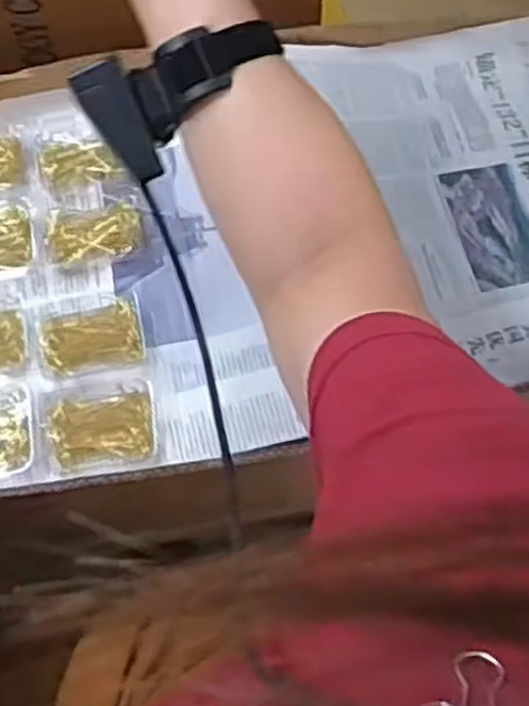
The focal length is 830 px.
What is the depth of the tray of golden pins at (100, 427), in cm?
58.5
